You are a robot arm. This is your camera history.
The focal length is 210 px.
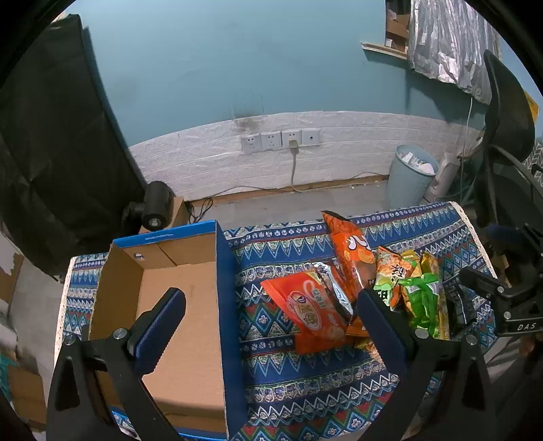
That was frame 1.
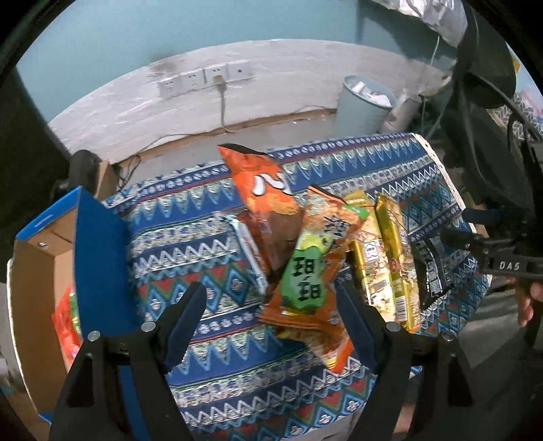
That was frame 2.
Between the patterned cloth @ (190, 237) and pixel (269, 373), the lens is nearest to pixel (269, 373).
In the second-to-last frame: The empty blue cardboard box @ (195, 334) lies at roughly 31 cm from the camera.
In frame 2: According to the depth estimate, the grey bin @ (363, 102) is 60 cm from the camera.
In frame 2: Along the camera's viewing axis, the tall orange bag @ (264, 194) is 22 cm out.
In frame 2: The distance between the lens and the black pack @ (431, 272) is 24 cm.
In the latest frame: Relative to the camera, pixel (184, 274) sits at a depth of 24 cm.
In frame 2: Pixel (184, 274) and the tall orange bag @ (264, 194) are 14 cm apart.
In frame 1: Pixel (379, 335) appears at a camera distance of 7 cm.
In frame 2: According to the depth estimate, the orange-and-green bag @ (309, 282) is 18 cm from the camera.
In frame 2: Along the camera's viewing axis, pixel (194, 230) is 27 cm out.
